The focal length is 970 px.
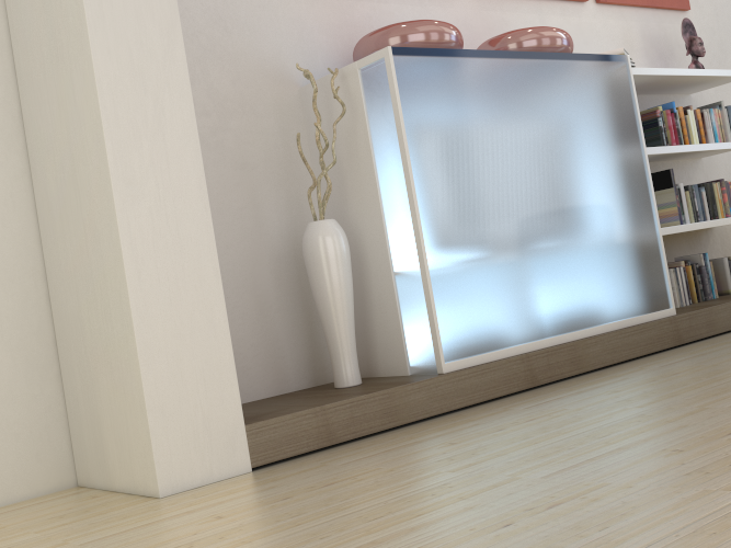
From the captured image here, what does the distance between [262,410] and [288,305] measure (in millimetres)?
728

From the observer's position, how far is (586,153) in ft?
15.7

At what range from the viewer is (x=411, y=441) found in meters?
3.50

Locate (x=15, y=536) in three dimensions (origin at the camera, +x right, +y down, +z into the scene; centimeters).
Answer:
(-106, 79, 299)

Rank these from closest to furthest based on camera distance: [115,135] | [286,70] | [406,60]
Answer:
[115,135]
[406,60]
[286,70]

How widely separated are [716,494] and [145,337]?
1.89 m

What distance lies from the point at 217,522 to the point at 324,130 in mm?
2248

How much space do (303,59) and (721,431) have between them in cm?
273

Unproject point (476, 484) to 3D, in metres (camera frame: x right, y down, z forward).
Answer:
(0.29, 0.56, 2.60)

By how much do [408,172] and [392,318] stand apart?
0.65m

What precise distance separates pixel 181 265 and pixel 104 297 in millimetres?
292

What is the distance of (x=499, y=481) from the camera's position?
2593 mm

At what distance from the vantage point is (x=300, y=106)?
460 centimetres

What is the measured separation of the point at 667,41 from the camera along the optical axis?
651 cm

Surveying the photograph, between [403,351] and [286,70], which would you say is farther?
[286,70]

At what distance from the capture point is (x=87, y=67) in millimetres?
3273

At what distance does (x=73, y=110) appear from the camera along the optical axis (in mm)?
3401

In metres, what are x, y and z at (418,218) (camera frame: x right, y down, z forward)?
(0.22, -0.23, 4.06)

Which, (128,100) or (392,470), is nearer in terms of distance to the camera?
(392,470)

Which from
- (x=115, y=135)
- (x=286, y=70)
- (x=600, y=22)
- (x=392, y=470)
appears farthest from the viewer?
(x=600, y=22)

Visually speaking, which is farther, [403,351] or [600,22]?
[600,22]

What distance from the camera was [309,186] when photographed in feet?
15.0

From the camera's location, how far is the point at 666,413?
10.4ft
